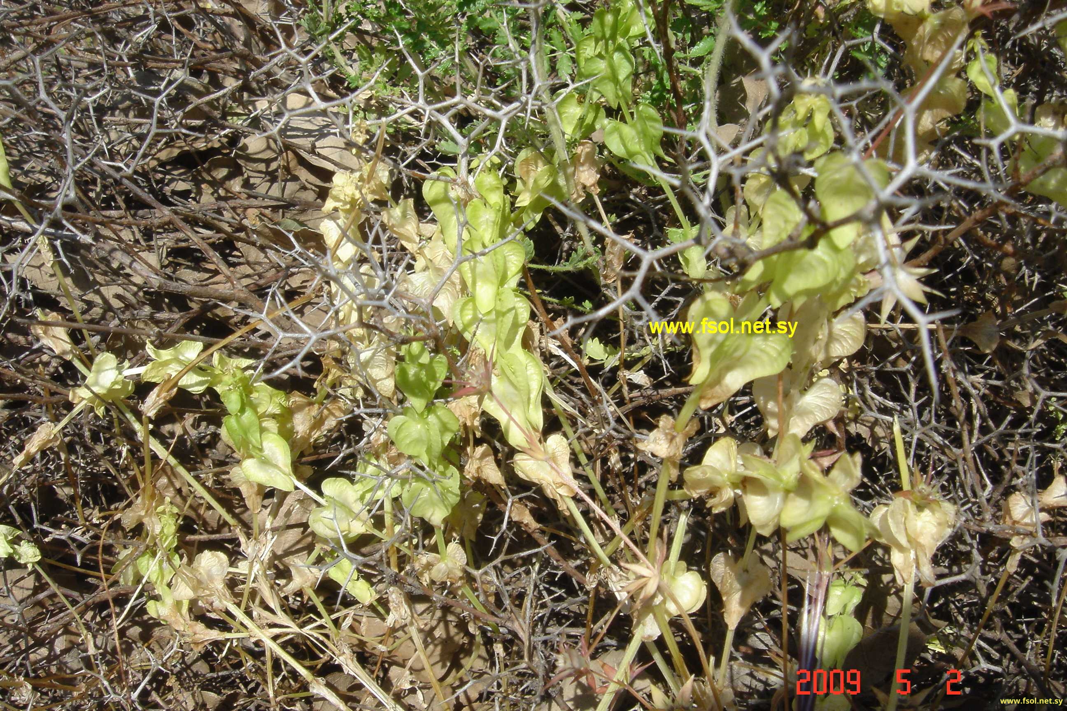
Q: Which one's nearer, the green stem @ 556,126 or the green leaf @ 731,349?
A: Of the green stem @ 556,126 and the green leaf @ 731,349, the one in front from the camera's view is the green leaf.
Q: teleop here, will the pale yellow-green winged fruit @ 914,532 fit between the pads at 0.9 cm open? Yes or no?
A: no
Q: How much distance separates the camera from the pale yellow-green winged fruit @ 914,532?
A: The range from the camera to the pale yellow-green winged fruit @ 914,532 is 18.8 cm.
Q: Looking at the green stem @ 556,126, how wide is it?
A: The real width of the green stem @ 556,126 is roughly 0.3 cm.
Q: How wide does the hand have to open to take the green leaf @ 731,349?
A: A gripper closing on the green leaf @ 731,349 needs an opening of about 1.8 cm.
